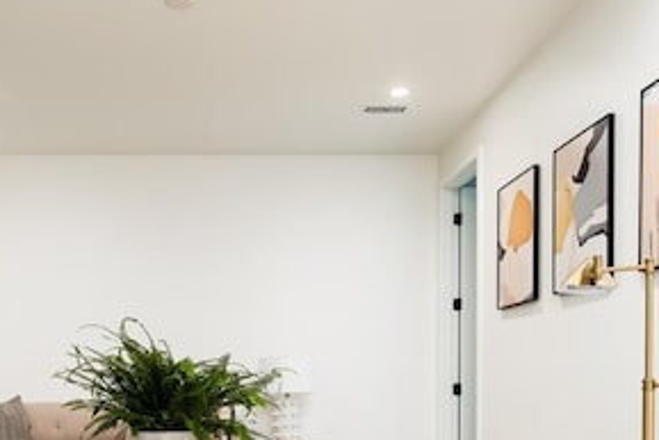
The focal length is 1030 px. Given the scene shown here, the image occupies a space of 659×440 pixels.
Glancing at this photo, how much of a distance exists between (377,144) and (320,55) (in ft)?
7.35

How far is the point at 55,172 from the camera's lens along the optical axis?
7.51 m

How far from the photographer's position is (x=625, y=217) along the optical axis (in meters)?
3.92

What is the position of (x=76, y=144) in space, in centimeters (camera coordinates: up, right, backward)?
(54, -180, -721)

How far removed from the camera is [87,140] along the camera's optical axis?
7.07m

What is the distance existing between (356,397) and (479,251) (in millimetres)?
1782

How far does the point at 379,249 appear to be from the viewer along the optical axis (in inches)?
304

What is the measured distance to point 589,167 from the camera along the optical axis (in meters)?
4.32

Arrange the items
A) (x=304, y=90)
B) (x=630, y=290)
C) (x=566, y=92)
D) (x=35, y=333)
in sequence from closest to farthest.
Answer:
1. (x=630, y=290)
2. (x=566, y=92)
3. (x=304, y=90)
4. (x=35, y=333)

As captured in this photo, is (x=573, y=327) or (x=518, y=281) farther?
(x=518, y=281)

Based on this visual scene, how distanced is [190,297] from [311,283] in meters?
0.90

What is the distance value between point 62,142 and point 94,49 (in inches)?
89.5

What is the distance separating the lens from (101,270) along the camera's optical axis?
7483mm

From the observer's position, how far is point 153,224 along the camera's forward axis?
757 cm

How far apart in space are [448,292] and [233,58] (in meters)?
3.00

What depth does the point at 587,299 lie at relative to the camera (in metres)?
4.38

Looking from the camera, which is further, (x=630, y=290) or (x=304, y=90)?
(x=304, y=90)

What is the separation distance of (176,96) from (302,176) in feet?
6.32

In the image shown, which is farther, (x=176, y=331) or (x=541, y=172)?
(x=176, y=331)

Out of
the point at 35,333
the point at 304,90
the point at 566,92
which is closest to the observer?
the point at 566,92

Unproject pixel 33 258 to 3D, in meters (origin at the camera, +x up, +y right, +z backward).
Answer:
(-0.29, -2.18, -7.42)

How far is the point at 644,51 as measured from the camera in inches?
151

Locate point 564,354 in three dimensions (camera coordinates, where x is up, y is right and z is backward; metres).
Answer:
(-0.59, 1.01, -4.66)
